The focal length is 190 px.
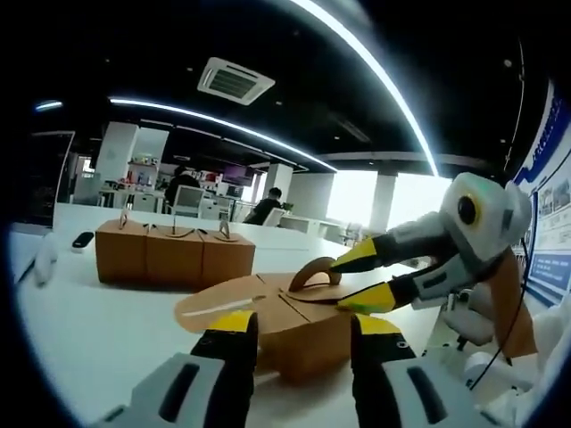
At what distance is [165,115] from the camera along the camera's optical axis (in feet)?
9.62

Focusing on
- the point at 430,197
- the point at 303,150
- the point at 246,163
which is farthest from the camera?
the point at 246,163

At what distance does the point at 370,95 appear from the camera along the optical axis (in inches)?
83.39

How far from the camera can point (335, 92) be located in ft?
7.34

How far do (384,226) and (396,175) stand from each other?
4.687ft

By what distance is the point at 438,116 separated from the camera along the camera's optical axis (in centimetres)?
192.2

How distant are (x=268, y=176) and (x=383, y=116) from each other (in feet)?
12.31

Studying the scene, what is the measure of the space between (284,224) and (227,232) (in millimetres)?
4586

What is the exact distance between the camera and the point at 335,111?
2766 mm

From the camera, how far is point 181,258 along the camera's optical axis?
0.25 meters

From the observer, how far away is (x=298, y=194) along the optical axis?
579.7 centimetres

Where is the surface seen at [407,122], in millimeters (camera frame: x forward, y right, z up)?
(2496, 1876, 1859)

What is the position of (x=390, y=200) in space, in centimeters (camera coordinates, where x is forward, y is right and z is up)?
(446.2, 236.2, 75.7)

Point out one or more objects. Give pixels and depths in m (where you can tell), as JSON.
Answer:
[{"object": "arched handle", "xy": [312, 272], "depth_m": 0.177}, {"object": "brown paper box", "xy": [299, 334], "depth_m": 0.125}, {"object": "white table", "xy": [98, 330]}]

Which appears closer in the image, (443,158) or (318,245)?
(318,245)

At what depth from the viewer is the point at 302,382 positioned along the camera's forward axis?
0.14 meters

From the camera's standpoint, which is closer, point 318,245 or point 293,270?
point 293,270

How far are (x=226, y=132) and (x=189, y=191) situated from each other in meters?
2.64
